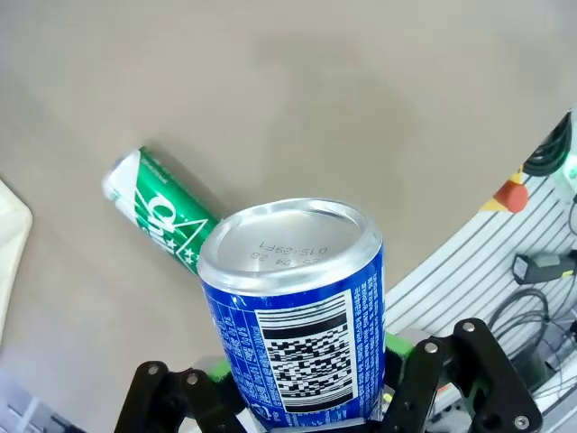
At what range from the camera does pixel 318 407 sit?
0.089 metres
